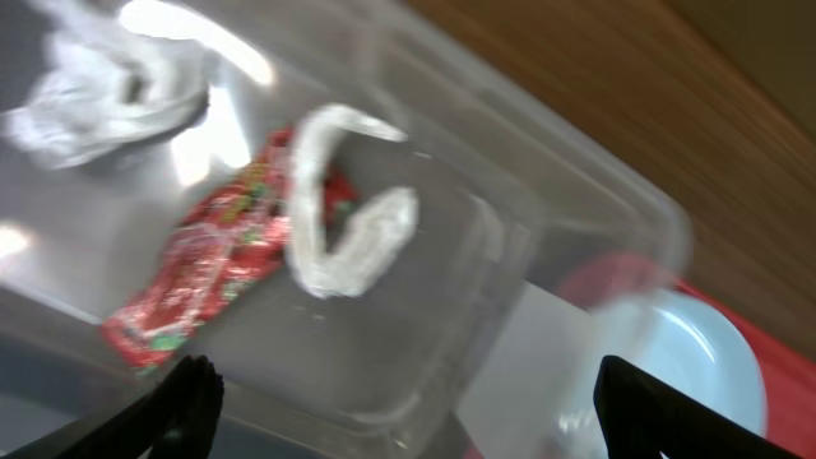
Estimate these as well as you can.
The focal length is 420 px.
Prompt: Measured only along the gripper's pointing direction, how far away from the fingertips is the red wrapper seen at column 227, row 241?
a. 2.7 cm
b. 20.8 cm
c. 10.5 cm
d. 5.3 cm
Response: c

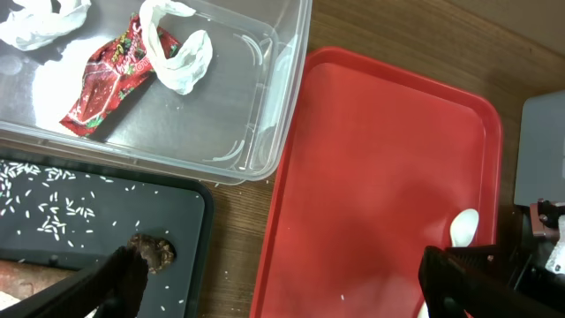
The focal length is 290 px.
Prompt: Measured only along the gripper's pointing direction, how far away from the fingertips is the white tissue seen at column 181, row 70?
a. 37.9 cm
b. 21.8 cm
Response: b

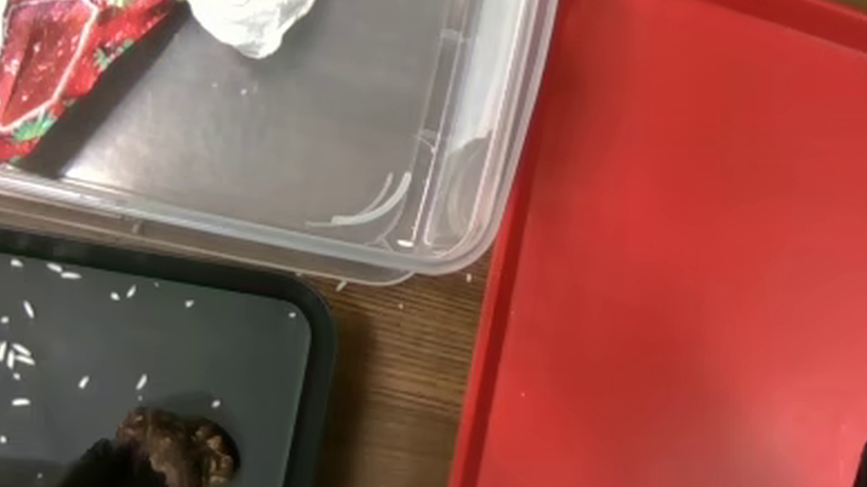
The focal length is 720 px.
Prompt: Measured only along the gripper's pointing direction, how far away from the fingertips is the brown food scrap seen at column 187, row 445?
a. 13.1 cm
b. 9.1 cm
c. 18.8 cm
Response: a

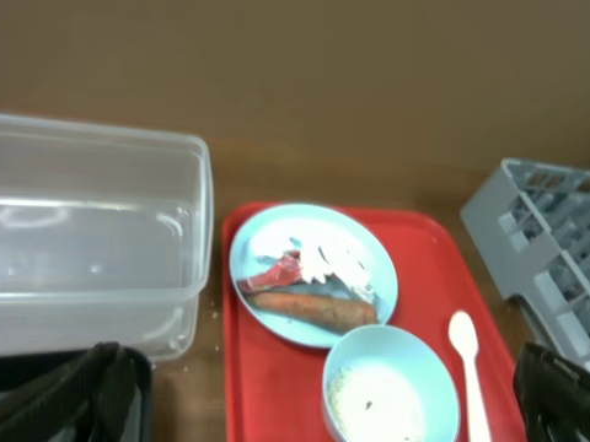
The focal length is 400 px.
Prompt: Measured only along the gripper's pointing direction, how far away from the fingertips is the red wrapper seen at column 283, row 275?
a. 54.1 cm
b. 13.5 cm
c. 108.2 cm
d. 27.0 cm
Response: d

